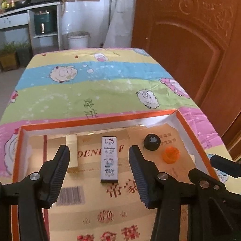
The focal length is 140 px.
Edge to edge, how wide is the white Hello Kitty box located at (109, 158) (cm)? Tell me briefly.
Around 2.5 cm, I'd say.

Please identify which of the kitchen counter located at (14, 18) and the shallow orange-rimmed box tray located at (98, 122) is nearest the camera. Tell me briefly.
The shallow orange-rimmed box tray is closest.

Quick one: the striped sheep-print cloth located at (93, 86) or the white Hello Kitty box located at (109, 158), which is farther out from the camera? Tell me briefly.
The striped sheep-print cloth sits farther back.

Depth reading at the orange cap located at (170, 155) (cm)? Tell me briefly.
21.0 cm or so.

